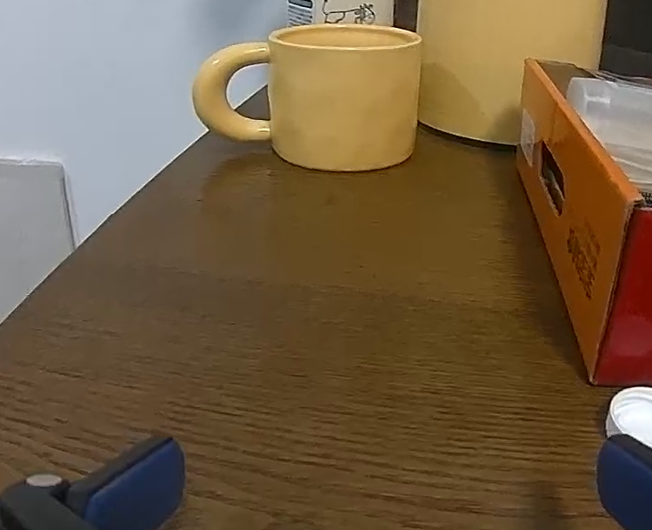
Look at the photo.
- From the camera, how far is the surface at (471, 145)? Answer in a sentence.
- In camera coordinates, the surface at (471, 145) has a depth of 43 centimetres.
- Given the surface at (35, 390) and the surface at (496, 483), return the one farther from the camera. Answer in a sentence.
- In this photo, of the surface at (35, 390) and the surface at (496, 483), the more distant one is the surface at (35, 390).
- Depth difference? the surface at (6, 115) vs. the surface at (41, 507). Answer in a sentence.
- Seen from the camera, the surface at (6, 115) lies further off than the surface at (41, 507) by about 74 centimetres.
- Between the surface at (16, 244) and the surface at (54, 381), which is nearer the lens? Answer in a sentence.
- Comparing the surface at (54, 381) with the surface at (16, 244), the nearer to the camera is the surface at (54, 381).
